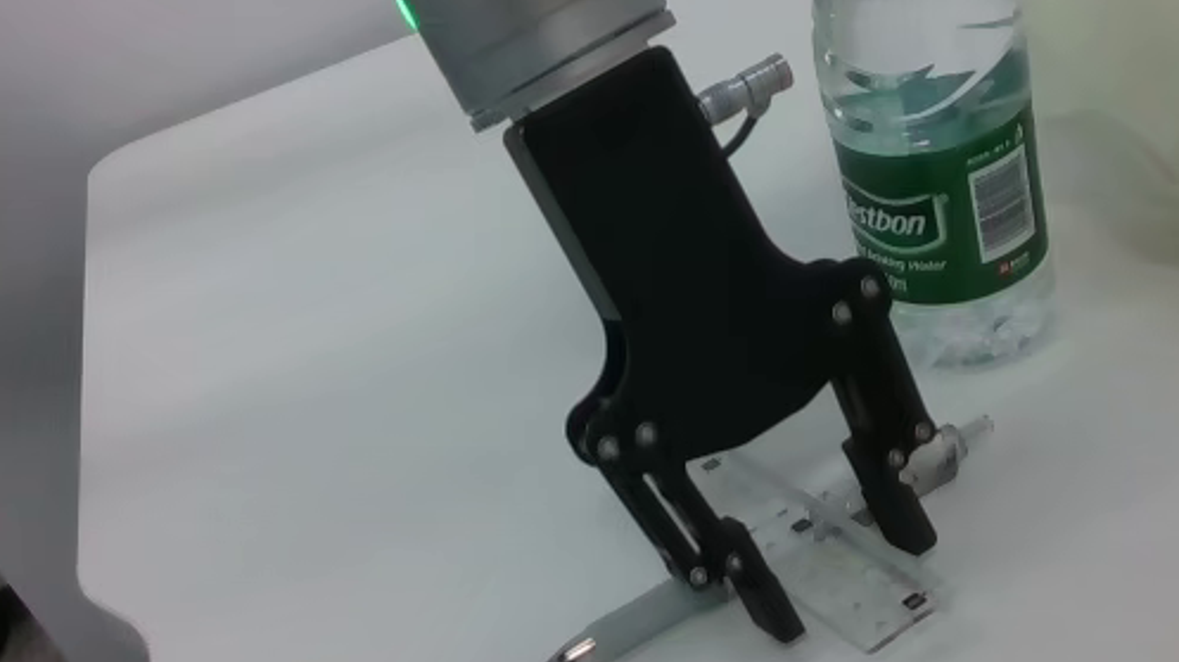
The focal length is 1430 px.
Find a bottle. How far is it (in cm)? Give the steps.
Pixel: (923, 79)
Edges: (822, 95), (1027, 71)
Size in the image = sqrt((1027 - 822)**2 + (95 - 71)**2) = 206 px
True size ~ 5.7 cm
Distance from the camera = focal length * true size / size in the image = 1430 * 5.7 / 206 = 39.6 cm
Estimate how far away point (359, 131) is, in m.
0.738
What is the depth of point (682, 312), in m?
0.331
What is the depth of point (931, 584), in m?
0.374
